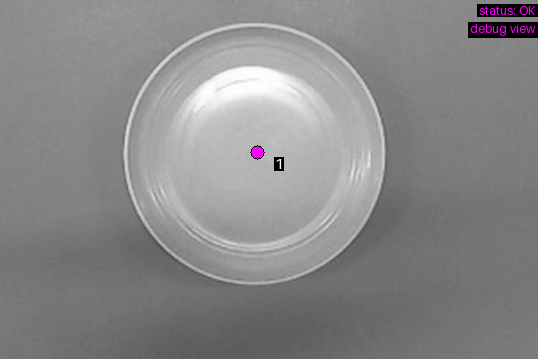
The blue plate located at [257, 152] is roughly 19.9 centimetres across.
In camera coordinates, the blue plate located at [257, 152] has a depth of 54.0 centimetres.
